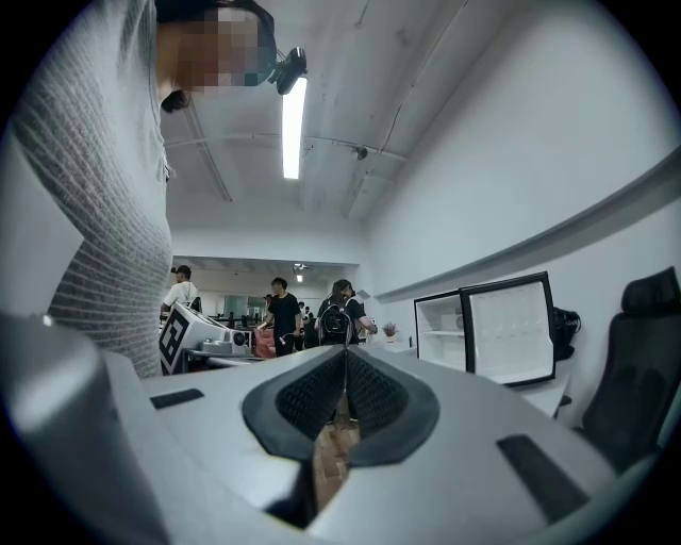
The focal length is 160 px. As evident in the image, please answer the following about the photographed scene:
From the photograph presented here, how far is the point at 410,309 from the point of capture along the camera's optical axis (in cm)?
200.4

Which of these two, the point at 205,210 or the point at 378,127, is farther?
the point at 205,210

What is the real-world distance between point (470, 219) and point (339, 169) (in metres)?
1.950

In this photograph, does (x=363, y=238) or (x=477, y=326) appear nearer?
(x=477, y=326)

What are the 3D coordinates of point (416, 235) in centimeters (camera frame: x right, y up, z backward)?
(83.9, 38.2, -177.4)

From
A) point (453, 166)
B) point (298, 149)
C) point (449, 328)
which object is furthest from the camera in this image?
point (298, 149)

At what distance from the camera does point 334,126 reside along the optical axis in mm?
1463

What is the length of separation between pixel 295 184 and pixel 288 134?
54.10 inches

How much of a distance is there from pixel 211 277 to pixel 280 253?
349.5cm

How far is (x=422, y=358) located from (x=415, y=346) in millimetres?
874

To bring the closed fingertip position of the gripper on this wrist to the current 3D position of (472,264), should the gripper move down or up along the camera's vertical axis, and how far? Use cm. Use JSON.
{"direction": "up", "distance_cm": 8.4}

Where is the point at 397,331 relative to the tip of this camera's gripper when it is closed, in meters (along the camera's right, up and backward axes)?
(0.777, -0.877, -2.102)

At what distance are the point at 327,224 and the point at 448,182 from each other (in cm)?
232.6

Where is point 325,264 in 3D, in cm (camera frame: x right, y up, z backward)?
(-38.5, 7.4, -308.4)

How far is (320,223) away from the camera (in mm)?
3135

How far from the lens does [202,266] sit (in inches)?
158.39

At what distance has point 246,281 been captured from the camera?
455.5 centimetres

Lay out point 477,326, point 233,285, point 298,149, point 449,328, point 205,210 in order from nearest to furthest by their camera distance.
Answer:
point 477,326 < point 449,328 < point 298,149 < point 205,210 < point 233,285

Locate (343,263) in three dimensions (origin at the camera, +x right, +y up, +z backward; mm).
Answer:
(-34, 93, -3040)

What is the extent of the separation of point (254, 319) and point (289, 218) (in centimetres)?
331.8

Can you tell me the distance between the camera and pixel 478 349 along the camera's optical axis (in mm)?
518

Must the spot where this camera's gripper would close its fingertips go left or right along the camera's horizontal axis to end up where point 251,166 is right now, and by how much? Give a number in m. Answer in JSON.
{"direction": "left", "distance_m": 1.473}

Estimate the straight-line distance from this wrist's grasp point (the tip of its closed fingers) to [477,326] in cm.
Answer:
74.7

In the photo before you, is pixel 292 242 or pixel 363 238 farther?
pixel 363 238

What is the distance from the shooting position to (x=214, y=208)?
2690 millimetres

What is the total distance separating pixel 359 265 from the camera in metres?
3.136

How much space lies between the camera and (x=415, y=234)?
1796 mm
